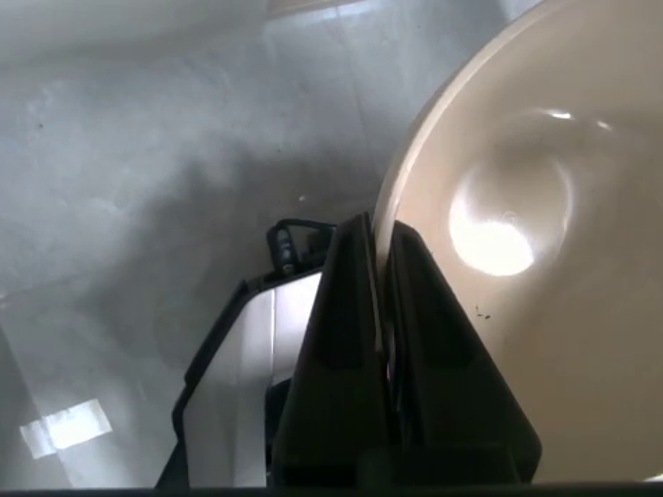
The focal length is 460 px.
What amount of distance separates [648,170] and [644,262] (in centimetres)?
3.5

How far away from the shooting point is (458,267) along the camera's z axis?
6.91 inches

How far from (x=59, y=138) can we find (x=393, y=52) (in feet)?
1.56

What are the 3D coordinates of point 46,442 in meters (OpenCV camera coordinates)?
(-0.413, 0.281, 0.658)

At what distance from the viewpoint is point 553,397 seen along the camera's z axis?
162 millimetres

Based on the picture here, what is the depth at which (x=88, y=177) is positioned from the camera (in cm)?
61.3

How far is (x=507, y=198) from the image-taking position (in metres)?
0.17

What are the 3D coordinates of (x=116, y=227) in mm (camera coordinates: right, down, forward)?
(-297, -29, 631)

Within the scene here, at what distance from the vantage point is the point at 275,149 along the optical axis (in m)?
0.66

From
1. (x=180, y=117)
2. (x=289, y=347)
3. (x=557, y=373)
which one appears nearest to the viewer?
(x=557, y=373)

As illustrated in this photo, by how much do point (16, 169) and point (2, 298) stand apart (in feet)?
0.58

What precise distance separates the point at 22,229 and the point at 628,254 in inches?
26.95

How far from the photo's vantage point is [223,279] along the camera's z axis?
0.67 metres

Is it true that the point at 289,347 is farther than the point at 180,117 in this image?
No

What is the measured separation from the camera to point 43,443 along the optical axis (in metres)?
0.65

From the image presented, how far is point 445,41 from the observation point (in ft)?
2.24

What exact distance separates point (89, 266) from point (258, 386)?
13.08 inches

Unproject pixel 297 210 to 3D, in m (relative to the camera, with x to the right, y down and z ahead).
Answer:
(-0.050, -0.056, 0.680)

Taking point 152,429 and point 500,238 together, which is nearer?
point 500,238

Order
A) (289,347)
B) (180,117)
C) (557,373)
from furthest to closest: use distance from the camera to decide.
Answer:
(180,117) > (289,347) > (557,373)

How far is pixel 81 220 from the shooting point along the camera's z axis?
62.1 cm

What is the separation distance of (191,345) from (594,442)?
615mm

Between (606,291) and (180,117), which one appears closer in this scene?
(606,291)
